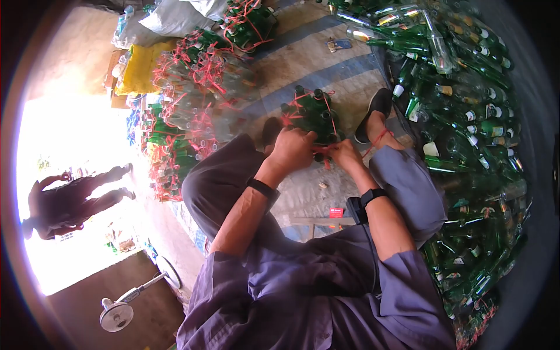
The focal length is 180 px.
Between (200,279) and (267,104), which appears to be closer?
(200,279)

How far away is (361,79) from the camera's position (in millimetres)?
652

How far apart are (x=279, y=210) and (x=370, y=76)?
737 millimetres

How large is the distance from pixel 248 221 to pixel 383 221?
10.41 inches

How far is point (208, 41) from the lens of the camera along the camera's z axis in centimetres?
63.9

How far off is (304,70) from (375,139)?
1.495 ft

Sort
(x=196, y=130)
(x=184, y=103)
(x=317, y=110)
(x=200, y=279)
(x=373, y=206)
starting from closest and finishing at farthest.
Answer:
(x=200, y=279) → (x=373, y=206) → (x=317, y=110) → (x=196, y=130) → (x=184, y=103)

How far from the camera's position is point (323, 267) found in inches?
13.28

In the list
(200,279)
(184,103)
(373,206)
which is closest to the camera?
(200,279)

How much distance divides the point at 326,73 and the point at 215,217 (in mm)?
699

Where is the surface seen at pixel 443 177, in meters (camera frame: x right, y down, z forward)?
(0.651, 0.009, 0.572)

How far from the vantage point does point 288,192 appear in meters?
0.81

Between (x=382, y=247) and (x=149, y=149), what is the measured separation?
1.54 meters

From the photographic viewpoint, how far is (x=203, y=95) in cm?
79.4

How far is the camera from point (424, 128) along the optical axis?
563mm

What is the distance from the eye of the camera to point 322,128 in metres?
0.58

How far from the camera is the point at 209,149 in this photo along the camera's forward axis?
0.61m

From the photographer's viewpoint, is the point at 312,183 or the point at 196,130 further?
the point at 312,183

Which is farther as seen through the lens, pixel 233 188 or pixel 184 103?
pixel 184 103

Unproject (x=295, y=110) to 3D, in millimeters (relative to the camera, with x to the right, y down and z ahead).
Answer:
(11, -193, 518)

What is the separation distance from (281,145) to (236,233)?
0.22 meters

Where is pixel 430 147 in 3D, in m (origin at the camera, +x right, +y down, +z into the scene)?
(0.569, -0.114, 0.575)

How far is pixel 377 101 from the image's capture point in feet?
1.94
